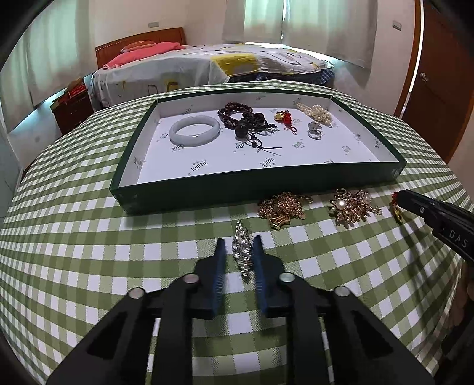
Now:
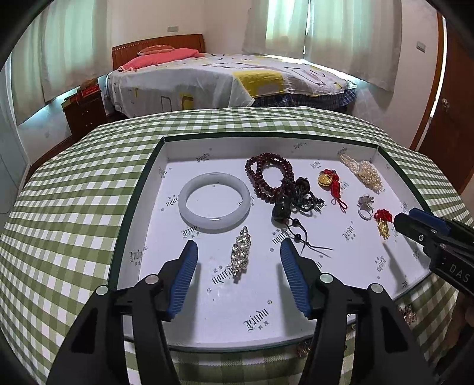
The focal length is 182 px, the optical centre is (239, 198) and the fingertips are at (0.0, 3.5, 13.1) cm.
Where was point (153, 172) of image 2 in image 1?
[150, 121]
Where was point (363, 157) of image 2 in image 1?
[318, 105]
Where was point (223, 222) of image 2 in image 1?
[201, 138]
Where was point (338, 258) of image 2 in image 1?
[288, 156]
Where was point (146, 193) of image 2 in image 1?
[145, 132]
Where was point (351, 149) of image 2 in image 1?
[306, 99]
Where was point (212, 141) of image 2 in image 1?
[194, 99]
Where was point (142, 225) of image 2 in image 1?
[143, 147]
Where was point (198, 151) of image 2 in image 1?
[182, 108]
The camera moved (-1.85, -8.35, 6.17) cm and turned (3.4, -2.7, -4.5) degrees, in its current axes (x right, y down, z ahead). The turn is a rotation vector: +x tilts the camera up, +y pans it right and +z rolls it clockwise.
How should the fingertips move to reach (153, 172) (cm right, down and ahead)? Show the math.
Match in image 1: (150, 121)
Lens distortion: too large to triangulate
Estimated depth ≈ 17.7 cm
Right of the camera ≈ -9.1 cm
Down from the camera ≈ -2.7 cm
Offset = (right, down, depth) − fingertips = (-9.1, -2.7, 17.7) − (0.0, 3.5, 13.1) = (-9.1, -6.2, 4.6) cm
Is that point where the fingertips would close? no
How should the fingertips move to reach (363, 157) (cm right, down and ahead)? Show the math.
Match in image 1: (318, 105)
Lens distortion: too large to triangulate
Estimated depth ≈ 24.0 cm
Right of the camera ≈ 20.0 cm
Down from the camera ≈ -6.7 cm
Offset = (right, down, depth) − fingertips = (20.0, -6.7, 24.0) − (0.0, 3.5, 13.1) = (20.0, -10.2, 10.9) cm
Is that point where the fingertips would close? no
